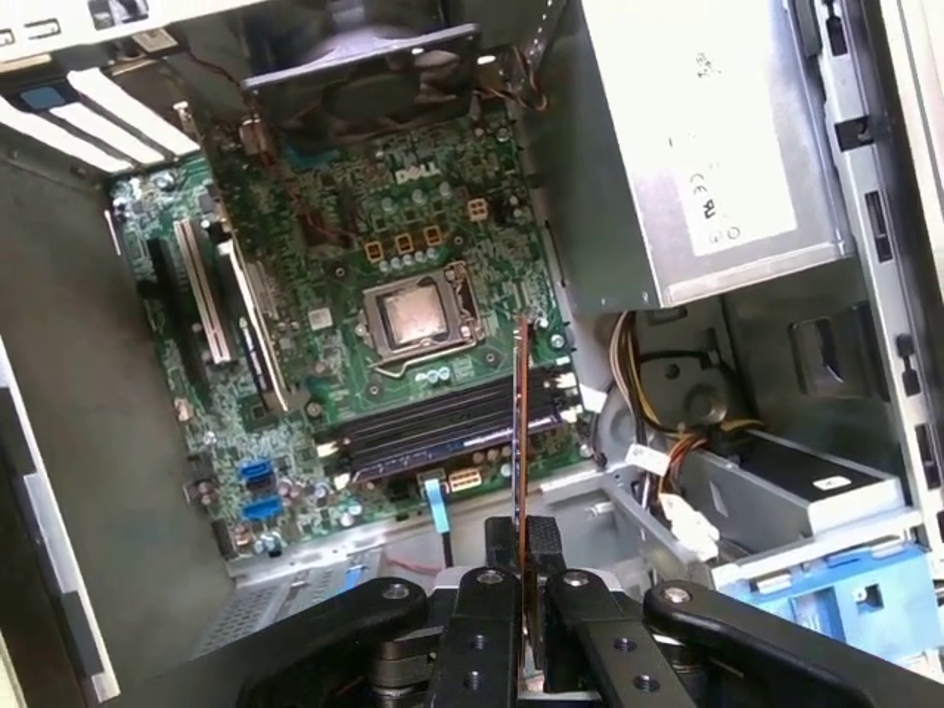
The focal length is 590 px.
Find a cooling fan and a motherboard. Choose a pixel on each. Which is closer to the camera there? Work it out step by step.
Cooling fan: at (348, 73), depth ~ 22.6 cm
Motherboard: at (335, 295), depth ~ 35.9 cm
Comparison: 22.6 < 35.9
Closer to the camera: cooling fan
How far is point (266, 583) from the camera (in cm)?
36.9
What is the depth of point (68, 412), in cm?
26.5
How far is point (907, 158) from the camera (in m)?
0.214
